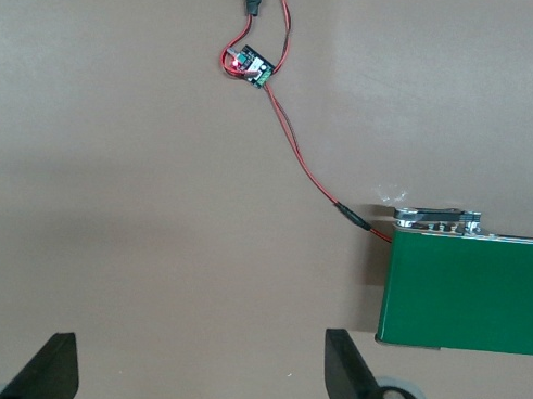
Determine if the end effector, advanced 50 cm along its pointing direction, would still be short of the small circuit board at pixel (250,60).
nope
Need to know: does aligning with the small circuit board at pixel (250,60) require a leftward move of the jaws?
nope
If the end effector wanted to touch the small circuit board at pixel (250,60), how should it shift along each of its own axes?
3.5 cm right, 18.5 cm up, 39.8 cm forward
